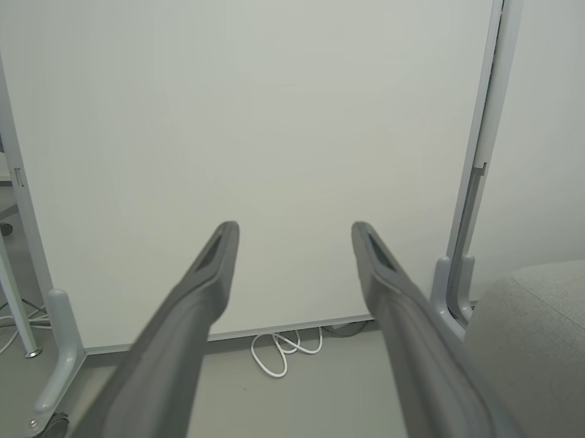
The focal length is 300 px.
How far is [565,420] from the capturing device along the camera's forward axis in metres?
0.393

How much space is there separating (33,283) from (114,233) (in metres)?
0.768

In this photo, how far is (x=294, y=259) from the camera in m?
0.734

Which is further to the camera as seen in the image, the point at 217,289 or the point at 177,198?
the point at 177,198

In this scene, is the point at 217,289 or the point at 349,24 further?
the point at 349,24

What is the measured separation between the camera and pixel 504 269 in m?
0.868

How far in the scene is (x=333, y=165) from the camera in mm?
667

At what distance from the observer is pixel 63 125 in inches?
21.77

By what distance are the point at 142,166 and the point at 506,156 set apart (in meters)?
0.864

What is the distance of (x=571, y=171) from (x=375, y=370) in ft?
2.566

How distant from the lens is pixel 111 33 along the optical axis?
1.688 feet

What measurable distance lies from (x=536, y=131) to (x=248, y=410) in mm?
975

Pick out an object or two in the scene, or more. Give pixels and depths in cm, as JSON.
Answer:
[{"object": "seat", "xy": [573, 340], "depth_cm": 40.3}]

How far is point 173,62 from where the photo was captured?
0.547 m

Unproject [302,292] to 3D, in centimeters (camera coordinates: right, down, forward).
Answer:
(2.7, 18.9, 77.2)

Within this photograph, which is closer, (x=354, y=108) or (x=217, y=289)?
(x=217, y=289)

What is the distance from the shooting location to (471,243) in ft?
2.664

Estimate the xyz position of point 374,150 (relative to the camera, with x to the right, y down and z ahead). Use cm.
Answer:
(18.9, -15.8, 67.1)
